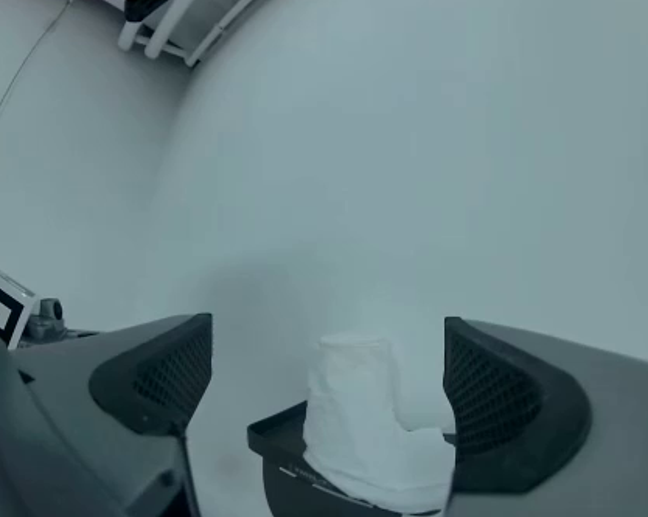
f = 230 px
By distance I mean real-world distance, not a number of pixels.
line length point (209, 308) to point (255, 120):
42.4 centimeters.
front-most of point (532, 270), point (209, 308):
Point (532, 270).
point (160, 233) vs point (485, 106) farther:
Point (160, 233).
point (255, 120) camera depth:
46.4 centimeters.
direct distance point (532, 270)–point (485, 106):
17.8 centimeters.
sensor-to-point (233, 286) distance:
40.8 centimeters.
